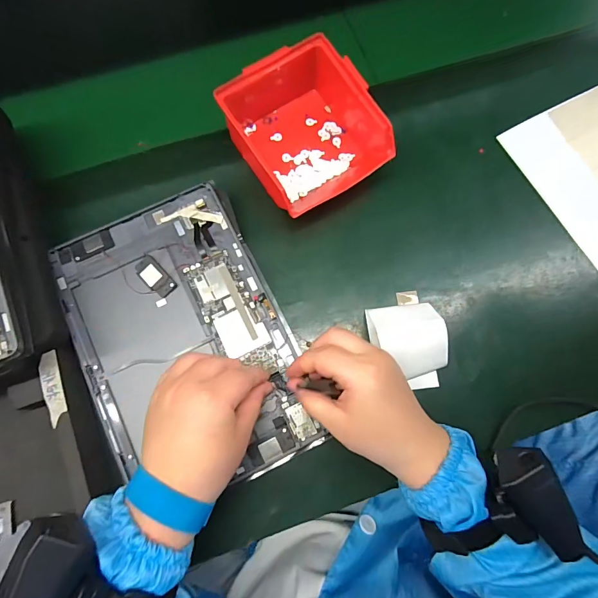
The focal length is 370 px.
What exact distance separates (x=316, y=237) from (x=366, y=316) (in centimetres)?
9.5

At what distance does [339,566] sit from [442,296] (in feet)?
0.92

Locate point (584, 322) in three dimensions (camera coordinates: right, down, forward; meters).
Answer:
(0.276, 0.023, 0.361)

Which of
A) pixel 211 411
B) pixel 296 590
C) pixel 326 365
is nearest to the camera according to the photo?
pixel 211 411

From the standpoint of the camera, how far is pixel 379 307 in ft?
1.19

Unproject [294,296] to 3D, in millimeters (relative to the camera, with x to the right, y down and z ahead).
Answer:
(-5, -3, 361)

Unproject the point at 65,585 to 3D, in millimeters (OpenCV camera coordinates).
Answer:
(-120, 147, 191)

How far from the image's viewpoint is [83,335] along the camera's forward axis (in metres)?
0.33

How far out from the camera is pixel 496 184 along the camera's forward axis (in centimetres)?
39.9

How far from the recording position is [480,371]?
0.35 meters

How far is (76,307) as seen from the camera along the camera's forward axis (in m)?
0.33

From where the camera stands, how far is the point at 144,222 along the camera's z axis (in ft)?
1.16

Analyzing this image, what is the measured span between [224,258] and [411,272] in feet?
0.61

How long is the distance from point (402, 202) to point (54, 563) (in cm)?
38.9

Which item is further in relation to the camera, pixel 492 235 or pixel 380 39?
pixel 380 39

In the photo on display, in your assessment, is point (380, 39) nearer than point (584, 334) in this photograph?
No

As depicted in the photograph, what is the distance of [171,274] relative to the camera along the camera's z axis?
33.8cm

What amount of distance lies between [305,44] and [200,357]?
0.30 m

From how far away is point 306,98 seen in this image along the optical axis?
15.71 inches

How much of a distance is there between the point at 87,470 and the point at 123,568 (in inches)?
4.10

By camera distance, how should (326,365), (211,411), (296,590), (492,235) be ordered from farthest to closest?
(492,235) → (296,590) → (326,365) → (211,411)

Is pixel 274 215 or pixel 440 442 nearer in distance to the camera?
pixel 440 442

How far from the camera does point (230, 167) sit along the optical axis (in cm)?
38.1
